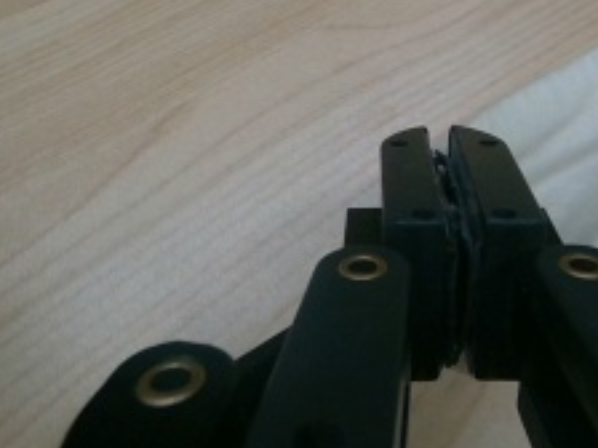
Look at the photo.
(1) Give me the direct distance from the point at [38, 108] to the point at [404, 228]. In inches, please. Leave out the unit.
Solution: 4.8
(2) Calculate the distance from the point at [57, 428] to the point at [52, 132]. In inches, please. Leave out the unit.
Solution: 2.9
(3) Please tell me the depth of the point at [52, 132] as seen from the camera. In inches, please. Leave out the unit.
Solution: 6.3
